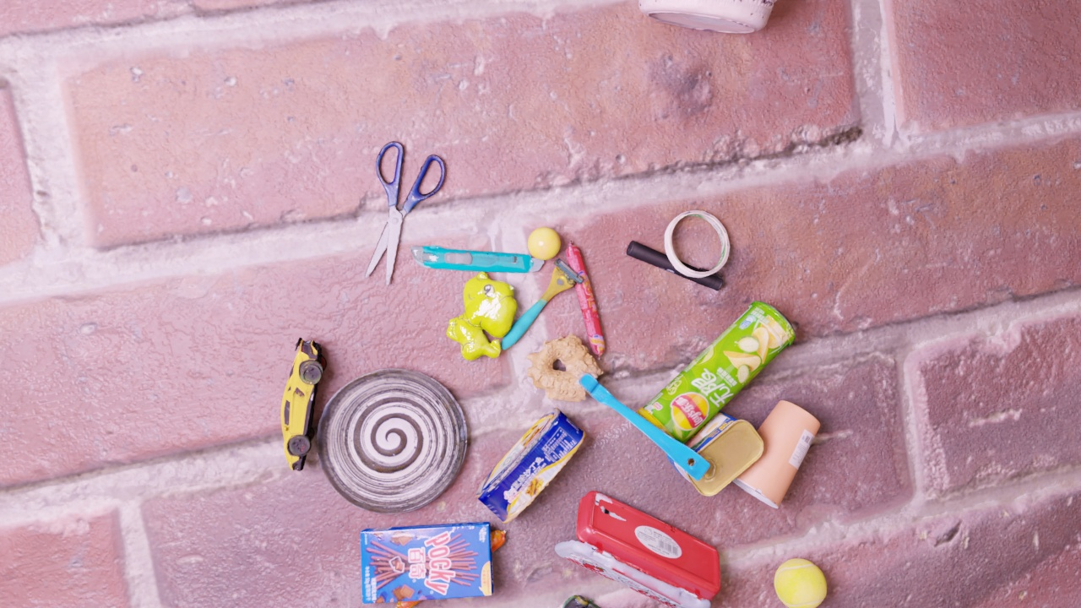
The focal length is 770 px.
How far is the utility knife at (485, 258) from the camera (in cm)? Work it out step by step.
Edges: (412, 255), (542, 266)
True size parallel to the image plane ~ 15.8 cm
Size in the image = sqrt((542 - 412)**2 + (266 - 255)**2) = 130 px
Depth = focal length * true size / size in the image = 770 * 15.8 / 130 = 93.6 cm
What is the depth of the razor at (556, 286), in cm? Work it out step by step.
Edges: (501, 346), (578, 273)
True size parallel to the image plane ~ 13.1 cm
Size in the image = sqrt((578 - 501)**2 + (346 - 273)**2) = 106 px
Depth = focal length * true size / size in the image = 770 * 13.1 / 106 = 95.2 cm
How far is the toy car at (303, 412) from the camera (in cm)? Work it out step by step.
Edges: (314, 340), (291, 468)
True size parallel to the image plane ~ 15.0 cm
Size in the image = sqrt((314 - 291)**2 + (468 - 340)**2) = 130 px
Depth = focal length * true size / size in the image = 770 * 15.0 / 130 = 88.8 cm
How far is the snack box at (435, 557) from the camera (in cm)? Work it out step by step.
Edges: (361, 567), (492, 559)
True size parallel to the image plane ~ 15.9 cm
Size in the image = sqrt((492 - 361)**2 + (567 - 559)**2) = 131 px
Depth = focal length * true size / size in the image = 770 * 15.9 / 131 = 93.5 cm
